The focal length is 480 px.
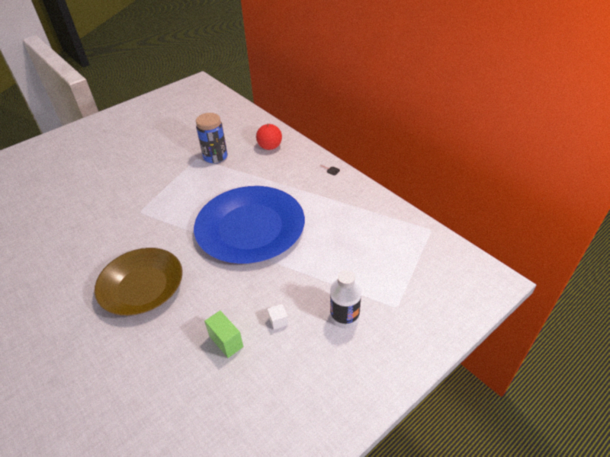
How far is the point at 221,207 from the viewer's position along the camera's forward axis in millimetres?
1103

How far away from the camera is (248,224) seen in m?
1.070

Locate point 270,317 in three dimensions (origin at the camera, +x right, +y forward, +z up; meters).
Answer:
(-0.064, 0.877, -0.165)

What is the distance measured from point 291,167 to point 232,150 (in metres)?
0.182

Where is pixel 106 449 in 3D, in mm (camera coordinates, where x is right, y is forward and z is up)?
(-307, 736, -342)

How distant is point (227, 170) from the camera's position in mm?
1216

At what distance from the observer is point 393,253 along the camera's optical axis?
0.998 meters

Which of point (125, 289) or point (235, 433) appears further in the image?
point (125, 289)

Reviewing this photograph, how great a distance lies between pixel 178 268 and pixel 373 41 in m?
0.744

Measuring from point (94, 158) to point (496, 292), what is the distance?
3.440ft

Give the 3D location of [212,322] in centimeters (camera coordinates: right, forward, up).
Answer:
(-16.2, 83.2, -16.5)

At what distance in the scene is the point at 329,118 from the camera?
1.514m

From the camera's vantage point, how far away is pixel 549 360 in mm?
1613

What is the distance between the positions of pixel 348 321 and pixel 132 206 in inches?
23.78

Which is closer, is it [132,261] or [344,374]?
[344,374]

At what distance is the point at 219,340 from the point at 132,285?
0.842ft

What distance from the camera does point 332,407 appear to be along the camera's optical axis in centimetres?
76.9

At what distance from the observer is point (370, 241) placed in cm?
102.5

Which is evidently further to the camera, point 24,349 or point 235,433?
point 24,349

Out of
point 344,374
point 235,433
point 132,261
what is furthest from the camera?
point 132,261

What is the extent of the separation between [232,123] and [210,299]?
2.060 ft

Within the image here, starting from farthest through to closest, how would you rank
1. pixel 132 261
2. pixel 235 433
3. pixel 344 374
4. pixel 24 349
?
pixel 132 261
pixel 24 349
pixel 344 374
pixel 235 433

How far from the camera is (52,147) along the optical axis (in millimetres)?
1320
